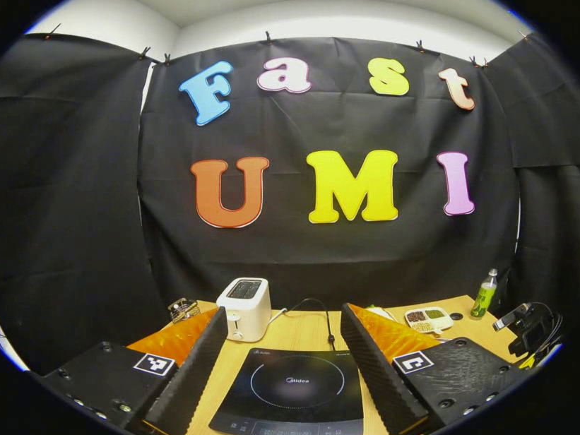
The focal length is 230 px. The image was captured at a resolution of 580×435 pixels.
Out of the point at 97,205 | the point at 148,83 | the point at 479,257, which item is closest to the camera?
the point at 97,205

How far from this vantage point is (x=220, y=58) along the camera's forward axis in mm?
771

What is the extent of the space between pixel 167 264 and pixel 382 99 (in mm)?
1181

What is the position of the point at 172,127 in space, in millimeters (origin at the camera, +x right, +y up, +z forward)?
(-512, 442, 811)

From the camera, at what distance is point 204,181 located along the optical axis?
0.817m

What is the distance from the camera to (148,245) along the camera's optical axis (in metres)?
0.819

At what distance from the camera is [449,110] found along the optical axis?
68.2cm

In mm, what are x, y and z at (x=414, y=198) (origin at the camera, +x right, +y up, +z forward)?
(466, 77, 753)

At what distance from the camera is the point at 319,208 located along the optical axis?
2.617 feet

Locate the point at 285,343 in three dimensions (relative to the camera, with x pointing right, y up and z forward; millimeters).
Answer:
(-13, -407, 550)

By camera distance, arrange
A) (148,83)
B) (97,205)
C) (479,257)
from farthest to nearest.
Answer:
(148,83) → (479,257) → (97,205)

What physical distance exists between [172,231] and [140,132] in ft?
1.857

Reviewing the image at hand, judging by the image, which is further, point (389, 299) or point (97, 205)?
point (389, 299)

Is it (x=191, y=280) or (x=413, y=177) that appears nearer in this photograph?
(x=413, y=177)

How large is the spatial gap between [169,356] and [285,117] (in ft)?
2.838

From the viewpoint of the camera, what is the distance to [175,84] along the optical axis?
2.604 ft

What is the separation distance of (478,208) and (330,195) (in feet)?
2.146

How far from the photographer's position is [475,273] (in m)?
0.704

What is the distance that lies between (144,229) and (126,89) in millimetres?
729

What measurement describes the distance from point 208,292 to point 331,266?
1.705 ft

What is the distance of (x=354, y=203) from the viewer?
30.85 inches

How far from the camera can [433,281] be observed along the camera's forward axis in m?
0.760

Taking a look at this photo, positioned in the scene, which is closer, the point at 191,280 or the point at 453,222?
the point at 453,222
